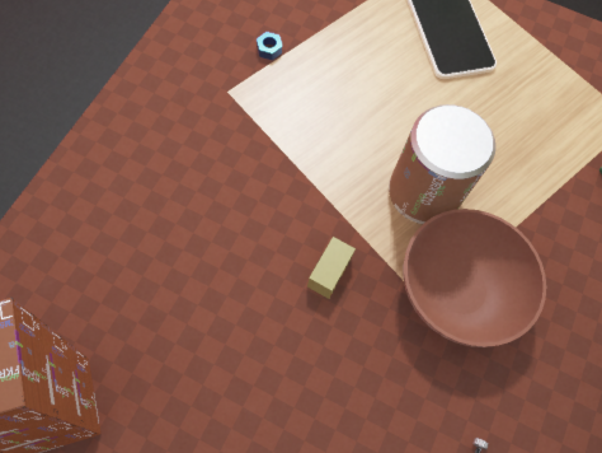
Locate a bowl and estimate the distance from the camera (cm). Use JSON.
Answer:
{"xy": [474, 278], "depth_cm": 61.0}

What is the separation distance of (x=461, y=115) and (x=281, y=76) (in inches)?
8.74

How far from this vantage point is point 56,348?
0.458 metres

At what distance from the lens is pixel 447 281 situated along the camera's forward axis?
0.607 m

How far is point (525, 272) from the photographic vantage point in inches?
23.25

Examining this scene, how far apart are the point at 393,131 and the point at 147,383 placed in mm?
352

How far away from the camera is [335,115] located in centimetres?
67.4

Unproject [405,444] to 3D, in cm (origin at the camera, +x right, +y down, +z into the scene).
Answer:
(9.0, 18.6, 55.3)

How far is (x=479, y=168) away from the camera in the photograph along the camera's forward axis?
21.06 inches

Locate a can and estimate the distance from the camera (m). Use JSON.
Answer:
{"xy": [441, 162], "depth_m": 0.534}

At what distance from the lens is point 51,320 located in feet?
1.875

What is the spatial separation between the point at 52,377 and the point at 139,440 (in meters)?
0.139

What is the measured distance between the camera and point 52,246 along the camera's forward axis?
598 mm

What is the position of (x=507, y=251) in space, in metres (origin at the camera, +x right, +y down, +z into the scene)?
(0.195, 0.023, 0.602)

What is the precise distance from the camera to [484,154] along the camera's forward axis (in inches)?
21.24

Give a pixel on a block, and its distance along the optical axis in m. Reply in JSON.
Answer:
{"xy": [330, 267], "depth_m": 0.580}
